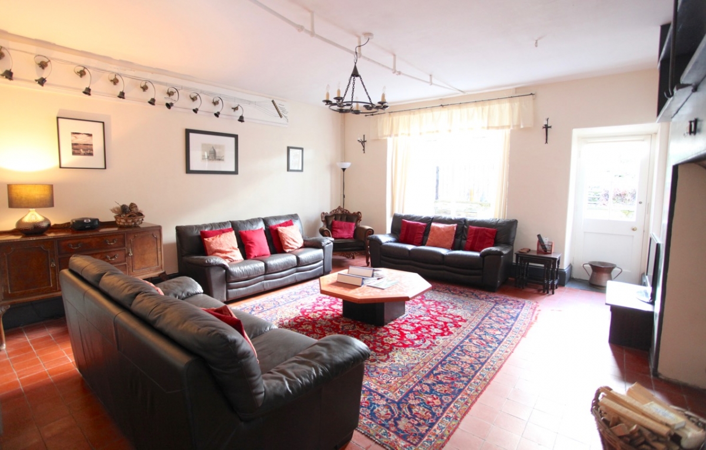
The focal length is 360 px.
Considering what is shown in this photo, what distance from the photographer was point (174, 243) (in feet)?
15.2

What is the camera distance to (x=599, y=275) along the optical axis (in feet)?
15.5

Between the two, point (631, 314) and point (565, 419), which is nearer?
point (565, 419)

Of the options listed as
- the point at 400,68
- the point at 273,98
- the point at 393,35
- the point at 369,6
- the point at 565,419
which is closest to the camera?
the point at 565,419

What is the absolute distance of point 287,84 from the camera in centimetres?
491

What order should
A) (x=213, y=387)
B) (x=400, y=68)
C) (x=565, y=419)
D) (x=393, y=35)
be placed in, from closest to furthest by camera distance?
(x=213, y=387) → (x=565, y=419) → (x=393, y=35) → (x=400, y=68)

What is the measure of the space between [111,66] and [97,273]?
2955 mm

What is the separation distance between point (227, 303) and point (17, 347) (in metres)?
1.77

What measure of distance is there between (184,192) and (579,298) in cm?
512

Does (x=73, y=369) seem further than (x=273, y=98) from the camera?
No

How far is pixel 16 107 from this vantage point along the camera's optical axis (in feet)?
11.1

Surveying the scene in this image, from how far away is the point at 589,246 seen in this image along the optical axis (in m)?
5.05

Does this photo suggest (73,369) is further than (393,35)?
No

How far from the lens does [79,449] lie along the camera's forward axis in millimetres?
1924

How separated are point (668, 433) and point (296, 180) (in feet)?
17.8

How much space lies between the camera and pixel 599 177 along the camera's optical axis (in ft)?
16.1

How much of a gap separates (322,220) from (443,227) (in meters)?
2.20

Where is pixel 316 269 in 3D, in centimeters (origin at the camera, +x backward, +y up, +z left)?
(-502, -62, 52)

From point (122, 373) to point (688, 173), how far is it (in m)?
3.61

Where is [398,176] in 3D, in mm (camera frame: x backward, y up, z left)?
(-6438, 870, -822)

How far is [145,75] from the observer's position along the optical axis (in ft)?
13.7

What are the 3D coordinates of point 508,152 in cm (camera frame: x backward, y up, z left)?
(-525, 106, -228)

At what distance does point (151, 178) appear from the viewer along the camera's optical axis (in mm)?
4352
